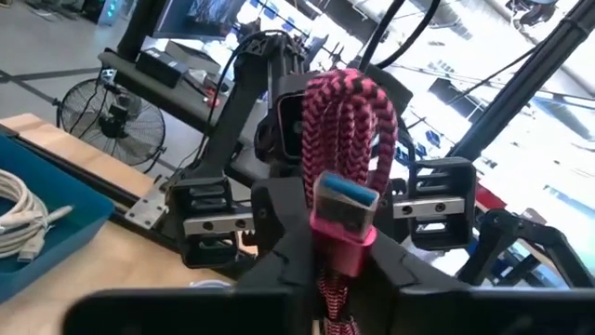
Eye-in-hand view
Q1. What margin of depth does the surface at x=127, y=73 have over the USB plug seen at x=343, y=201? Report lengths in meters. A rough figure will do.
A1. 0.70 metres

Q2. distance camera the surface at x=222, y=248
Report lengths in meters. A rough figure will do.
A2. 0.20 metres

Q3. camera to the surface at x=82, y=153 distance pls
Report lengths in meters. A rough figure will do.
A3. 0.64 metres

Q4. What distance separates the USB plug seen at x=343, y=201 from the surface at x=82, y=153? Report lengths in meters. A rough figure will do.
A4. 0.75 metres

Q5. Give the depth of the surface at x=265, y=59 relative to the camera. Report lengths in meters. A rough figure will do.
A5. 0.46 metres

